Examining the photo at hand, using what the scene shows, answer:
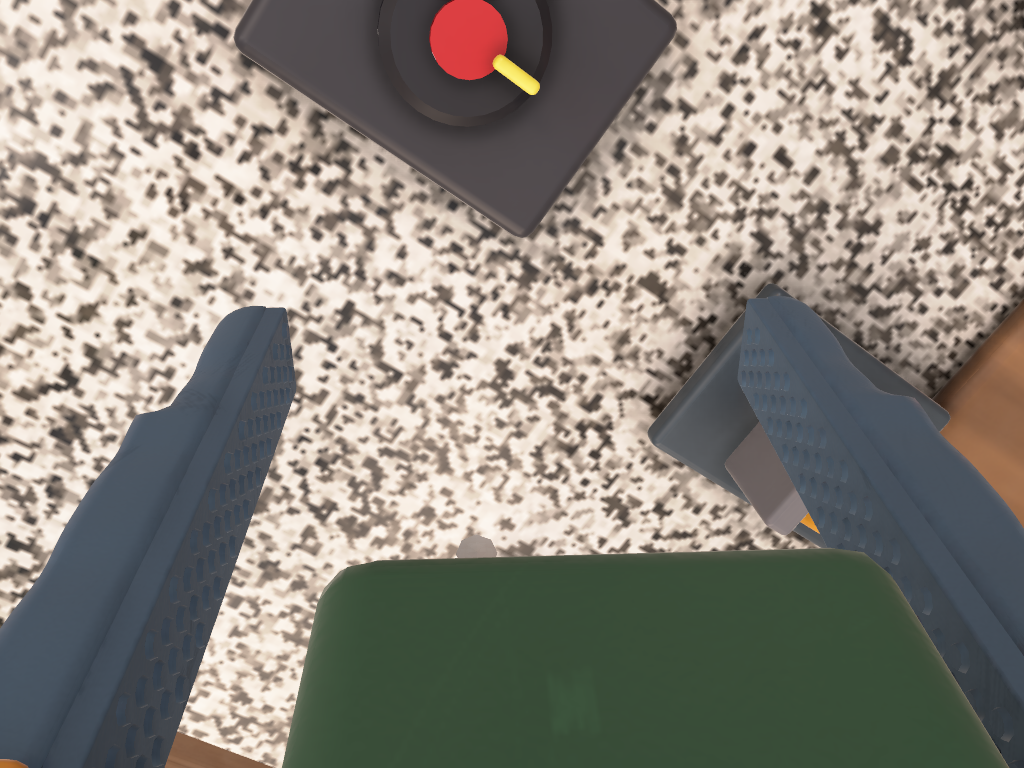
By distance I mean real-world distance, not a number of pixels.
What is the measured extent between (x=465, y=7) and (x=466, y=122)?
0.127ft

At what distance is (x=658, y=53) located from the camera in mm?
342

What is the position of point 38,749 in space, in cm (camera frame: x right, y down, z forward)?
(-4.0, 3.1, 7.8)

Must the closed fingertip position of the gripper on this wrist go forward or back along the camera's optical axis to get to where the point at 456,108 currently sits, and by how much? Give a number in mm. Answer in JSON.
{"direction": "forward", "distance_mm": 156}

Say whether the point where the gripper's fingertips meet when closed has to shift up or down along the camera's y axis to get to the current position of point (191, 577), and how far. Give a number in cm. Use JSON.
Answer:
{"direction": "down", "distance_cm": 2.9}

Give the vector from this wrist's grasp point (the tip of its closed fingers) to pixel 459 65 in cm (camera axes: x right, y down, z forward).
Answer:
(-1.9, -10.0, 14.5)

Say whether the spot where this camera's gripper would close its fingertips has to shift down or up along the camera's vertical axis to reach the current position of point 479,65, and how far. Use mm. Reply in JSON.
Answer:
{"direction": "up", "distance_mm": 101}

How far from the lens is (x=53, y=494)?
16.45 inches

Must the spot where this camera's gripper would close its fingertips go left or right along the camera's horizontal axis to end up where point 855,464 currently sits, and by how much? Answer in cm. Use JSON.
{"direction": "right", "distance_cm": 4.3}

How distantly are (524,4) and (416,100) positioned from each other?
0.048 meters

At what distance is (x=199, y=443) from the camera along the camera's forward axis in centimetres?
12.3

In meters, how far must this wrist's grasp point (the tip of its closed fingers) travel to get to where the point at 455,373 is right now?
0.255

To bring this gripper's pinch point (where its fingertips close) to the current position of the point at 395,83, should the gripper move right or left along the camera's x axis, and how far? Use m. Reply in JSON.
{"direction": "left", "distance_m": 0.041}

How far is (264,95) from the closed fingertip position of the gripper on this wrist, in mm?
239

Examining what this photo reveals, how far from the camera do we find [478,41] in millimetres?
311

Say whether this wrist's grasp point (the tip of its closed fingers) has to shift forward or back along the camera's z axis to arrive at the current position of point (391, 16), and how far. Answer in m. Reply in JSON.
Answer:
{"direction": "forward", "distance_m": 0.141}

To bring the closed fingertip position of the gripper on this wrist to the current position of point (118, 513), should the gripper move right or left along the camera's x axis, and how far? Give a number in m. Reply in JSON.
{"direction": "left", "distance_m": 0.047}

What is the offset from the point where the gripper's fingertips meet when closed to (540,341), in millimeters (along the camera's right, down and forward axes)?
(12, -12, 253)

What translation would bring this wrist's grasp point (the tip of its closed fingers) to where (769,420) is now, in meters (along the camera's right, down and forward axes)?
(0.041, 0.013, -0.016)

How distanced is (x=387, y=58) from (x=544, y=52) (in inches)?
2.13
